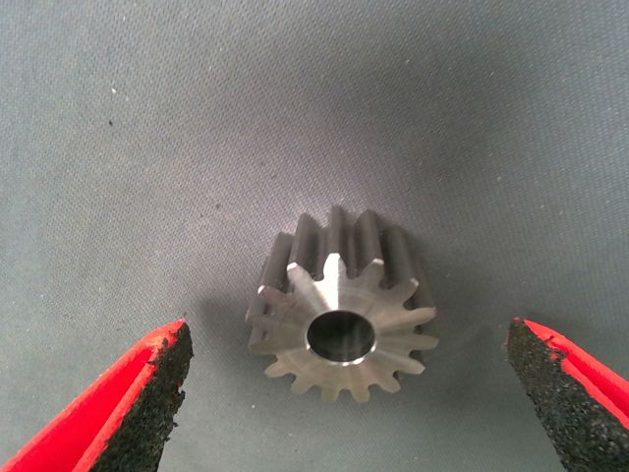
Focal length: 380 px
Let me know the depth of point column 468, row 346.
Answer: Looking through the camera, point column 468, row 346 is about 11.2 centimeters away.
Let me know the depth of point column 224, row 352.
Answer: Looking through the camera, point column 224, row 352 is about 11.9 centimeters away.
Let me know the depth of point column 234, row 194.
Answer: Looking through the camera, point column 234, row 194 is about 9.5 centimeters away.
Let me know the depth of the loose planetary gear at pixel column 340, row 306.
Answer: Looking through the camera, the loose planetary gear at pixel column 340, row 306 is about 7.8 centimeters away.
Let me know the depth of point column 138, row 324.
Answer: Looking through the camera, point column 138, row 324 is about 11.5 centimeters away.
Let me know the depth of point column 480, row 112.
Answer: Looking through the camera, point column 480, row 112 is about 8.3 centimeters away.
